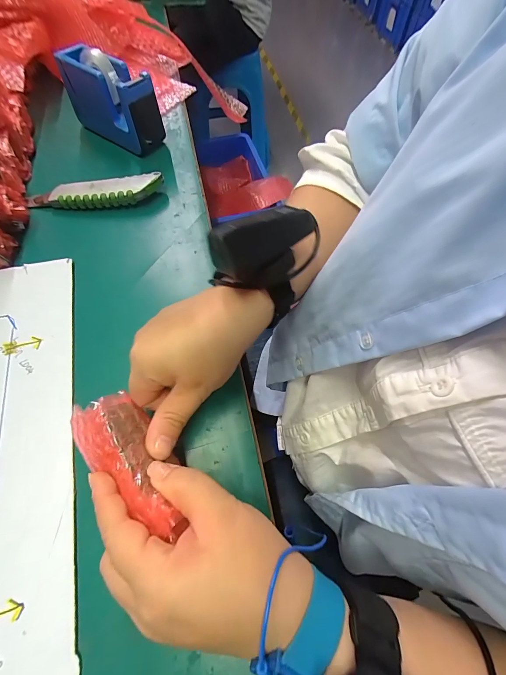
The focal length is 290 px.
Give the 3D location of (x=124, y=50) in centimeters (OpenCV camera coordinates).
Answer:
(-21.0, -46.9, 47.9)

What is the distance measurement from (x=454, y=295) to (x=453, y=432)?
2.71 inches

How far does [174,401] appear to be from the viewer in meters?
0.201

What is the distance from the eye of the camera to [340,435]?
24.6 cm

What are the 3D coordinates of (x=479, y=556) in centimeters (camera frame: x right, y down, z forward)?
(10.6, 10.2, 13.7)

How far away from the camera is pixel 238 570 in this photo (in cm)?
14.0

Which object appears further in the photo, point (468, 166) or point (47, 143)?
point (47, 143)

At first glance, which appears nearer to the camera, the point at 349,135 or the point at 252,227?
the point at 252,227

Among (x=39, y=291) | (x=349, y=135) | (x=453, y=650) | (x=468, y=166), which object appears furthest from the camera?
(x=39, y=291)

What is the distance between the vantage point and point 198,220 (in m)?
0.345

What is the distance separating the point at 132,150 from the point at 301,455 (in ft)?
1.418

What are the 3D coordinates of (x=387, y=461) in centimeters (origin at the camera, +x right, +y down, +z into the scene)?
(9.2, 8.5, 20.2)

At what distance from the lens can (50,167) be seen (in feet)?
1.359

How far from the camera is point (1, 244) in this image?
0.291 meters

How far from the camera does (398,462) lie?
0.646ft

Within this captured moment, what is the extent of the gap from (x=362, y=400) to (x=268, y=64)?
2854 millimetres

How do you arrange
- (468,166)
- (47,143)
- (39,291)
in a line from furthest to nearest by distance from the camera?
(47,143) > (39,291) > (468,166)

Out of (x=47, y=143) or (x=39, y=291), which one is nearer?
(x=39, y=291)

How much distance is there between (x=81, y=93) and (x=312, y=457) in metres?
0.515

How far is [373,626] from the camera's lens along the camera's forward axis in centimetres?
14.8

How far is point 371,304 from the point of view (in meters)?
0.189

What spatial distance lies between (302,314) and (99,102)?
1.244 ft

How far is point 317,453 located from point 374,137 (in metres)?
0.266
